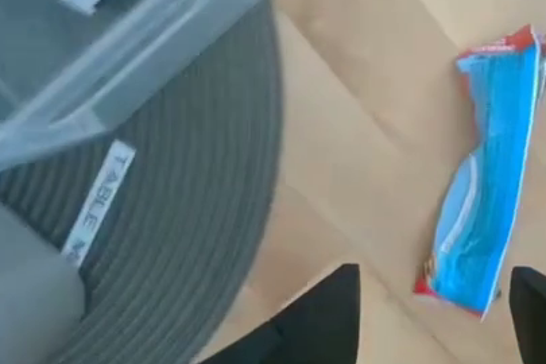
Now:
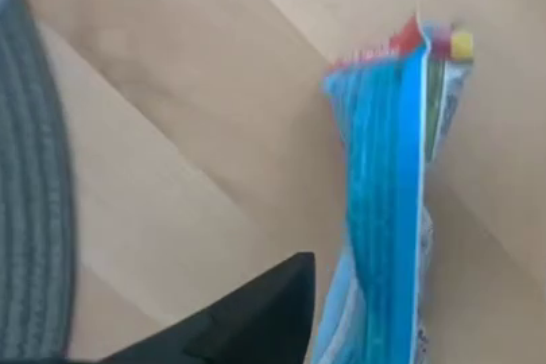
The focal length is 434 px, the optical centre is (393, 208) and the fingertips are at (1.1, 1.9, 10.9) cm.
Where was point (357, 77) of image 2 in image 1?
[491, 63]
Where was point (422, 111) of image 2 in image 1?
[534, 88]
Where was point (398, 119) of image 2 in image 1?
[517, 91]
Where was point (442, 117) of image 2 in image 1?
[541, 91]
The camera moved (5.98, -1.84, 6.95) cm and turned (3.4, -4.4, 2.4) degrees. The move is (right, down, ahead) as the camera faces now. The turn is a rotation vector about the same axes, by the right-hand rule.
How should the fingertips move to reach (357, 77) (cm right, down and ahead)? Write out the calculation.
In image 1: (491, 63)
Lens distortion: small
With the camera's turn undone = (491, 63) rotated by (-3.4, 4.4, -2.4) degrees = (519, 84)
Parallax in x = 519 - 357 = 162 px
Pixels from centre = 519 - 393 = 126 px
Depth = (focal length · move right - pixels from centre · move ahead) / parallax = (434 · 5.98 - 126 · 6.95) / 162 = (2595.32 - 875.7) / 162 = 1719.62 / 162 = 10.6 cm
Right of the camera = (x - centre x) · depth / focal length = (357 - 393) · 10.6 / 434 = -0.9 cm
Down from the camera = (y - centre y) · depth / focal length = (77 - 208) · 10.6 / 434 = -3.2 cm
Offset = (right, down, depth) - fingertips = (-0.9, -3.2, 10.6) - (1.1, 1.9, 10.9) = (-2.0, -5.1, -0.3) cm
Between the fingers? no
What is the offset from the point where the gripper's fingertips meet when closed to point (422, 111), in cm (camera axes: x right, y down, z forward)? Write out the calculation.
In image 1: (534, 88)
Lens distortion: small
With the camera's turn undone = (534, 88) rotated by (-3.4, 4.4, -2.4) degrees = (565, 106)
Parallax in x = 565 - 422 = 143 px
Pixels from centre = 565 - 393 = 172 px
Depth = (focal length · move right - pixels from centre · move ahead) / parallax = (434 · 5.98 - 172 · 6.95) / 143 = (2595.32 - 1195.4) / 143 = 1399.92 / 143 = 9.8 cm
Right of the camera = (x - centre x) · depth / focal length = (422 - 393) · 9.8 / 434 = 0.7 cm
Down from the camera = (y - centre y) · depth / focal length = (111 - 208) · 9.8 / 434 = -2.2 cm
Offset = (right, down, depth) - fingertips = (0.7, -2.2, 9.8) - (1.1, 1.9, 10.9) = (-0.4, -4.1, -1.1) cm
Between the fingers? no
